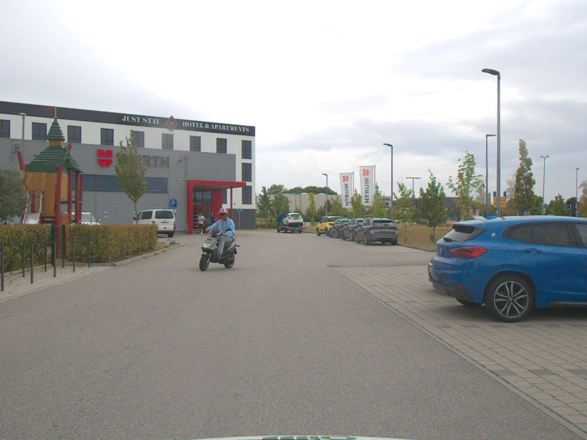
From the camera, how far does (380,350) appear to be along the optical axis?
682cm

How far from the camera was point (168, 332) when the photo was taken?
765cm

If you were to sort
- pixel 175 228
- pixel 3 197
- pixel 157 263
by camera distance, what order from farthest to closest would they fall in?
pixel 175 228, pixel 157 263, pixel 3 197

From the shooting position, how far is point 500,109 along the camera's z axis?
64.6ft

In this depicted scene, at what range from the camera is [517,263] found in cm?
890

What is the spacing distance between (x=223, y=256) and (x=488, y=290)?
9.25 metres

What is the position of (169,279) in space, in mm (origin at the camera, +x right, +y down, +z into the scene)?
(-2933, 1345, 13916)

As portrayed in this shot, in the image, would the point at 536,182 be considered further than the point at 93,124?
No

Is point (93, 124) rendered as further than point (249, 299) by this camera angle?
Yes

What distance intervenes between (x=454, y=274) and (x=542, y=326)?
1.44m

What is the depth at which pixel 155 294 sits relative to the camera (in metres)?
11.2

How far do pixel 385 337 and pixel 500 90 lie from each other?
563 inches

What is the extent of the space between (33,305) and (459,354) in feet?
21.6

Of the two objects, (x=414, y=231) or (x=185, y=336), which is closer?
(x=185, y=336)

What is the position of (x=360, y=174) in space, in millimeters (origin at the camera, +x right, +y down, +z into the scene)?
(6857, -4433, 60900)

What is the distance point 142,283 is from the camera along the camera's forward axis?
42.9 feet

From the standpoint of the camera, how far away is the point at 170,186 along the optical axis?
49.0m

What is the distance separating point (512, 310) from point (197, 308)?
4863 millimetres

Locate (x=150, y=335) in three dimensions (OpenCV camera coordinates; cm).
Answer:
(-180, 139, 742)

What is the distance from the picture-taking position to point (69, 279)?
13.4m

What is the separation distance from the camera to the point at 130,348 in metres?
6.67

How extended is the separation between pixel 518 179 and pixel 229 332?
44.3m

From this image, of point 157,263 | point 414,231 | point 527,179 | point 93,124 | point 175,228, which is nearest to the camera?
point 157,263
